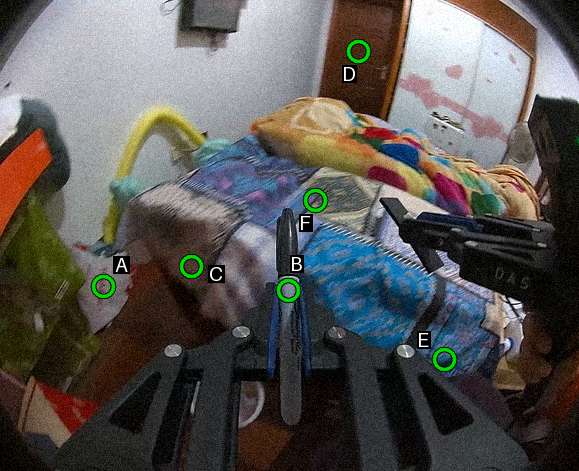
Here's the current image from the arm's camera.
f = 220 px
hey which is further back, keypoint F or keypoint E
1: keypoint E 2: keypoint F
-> 2
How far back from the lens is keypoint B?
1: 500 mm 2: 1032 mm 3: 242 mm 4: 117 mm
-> 4
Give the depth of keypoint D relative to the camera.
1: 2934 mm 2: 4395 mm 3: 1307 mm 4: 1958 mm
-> 4
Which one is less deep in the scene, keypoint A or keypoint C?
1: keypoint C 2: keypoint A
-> 1
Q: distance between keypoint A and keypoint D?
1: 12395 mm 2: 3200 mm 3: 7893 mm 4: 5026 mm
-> 2
